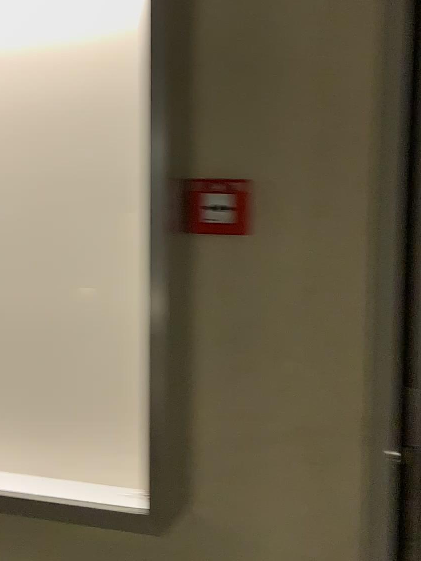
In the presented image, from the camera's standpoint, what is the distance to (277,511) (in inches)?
78.5

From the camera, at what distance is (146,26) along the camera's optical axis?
1.88 meters

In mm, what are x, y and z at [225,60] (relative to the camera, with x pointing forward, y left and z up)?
(1882, -35, 525)

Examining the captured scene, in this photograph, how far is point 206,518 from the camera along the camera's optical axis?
206 cm

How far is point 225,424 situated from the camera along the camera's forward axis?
2.01 meters

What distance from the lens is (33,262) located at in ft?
6.86

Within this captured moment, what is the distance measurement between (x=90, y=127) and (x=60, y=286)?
413 mm

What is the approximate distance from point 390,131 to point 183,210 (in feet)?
1.66

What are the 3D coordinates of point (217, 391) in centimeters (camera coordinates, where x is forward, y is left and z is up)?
(200, -2, -27)

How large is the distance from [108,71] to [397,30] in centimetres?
70

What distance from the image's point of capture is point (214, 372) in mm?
2001

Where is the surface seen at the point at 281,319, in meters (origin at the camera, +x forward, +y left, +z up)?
(1.93, -0.17, -0.09)

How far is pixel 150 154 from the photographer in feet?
6.34

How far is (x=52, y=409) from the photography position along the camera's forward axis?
213 centimetres

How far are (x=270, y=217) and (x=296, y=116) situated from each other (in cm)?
25

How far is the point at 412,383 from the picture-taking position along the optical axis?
157cm
